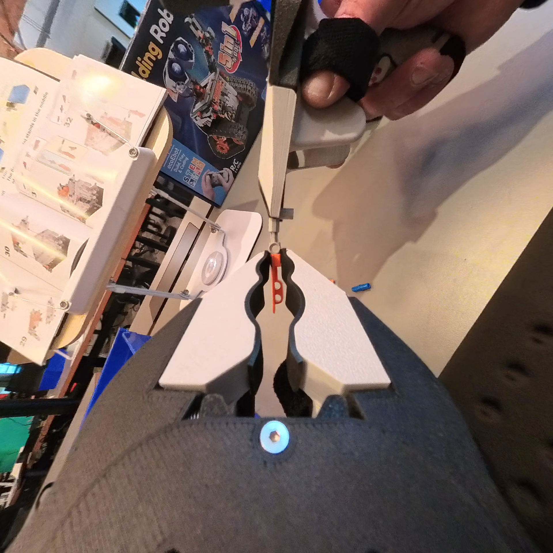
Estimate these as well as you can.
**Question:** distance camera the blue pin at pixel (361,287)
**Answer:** Around 200 millimeters.

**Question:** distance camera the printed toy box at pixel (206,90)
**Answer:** Around 392 millimeters.

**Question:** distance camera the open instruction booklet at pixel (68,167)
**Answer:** Around 273 millimeters.

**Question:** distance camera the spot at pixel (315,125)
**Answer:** Around 132 millimeters.

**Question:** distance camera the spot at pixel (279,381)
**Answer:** Around 237 millimeters.

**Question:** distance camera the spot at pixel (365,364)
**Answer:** Around 68 millimeters.

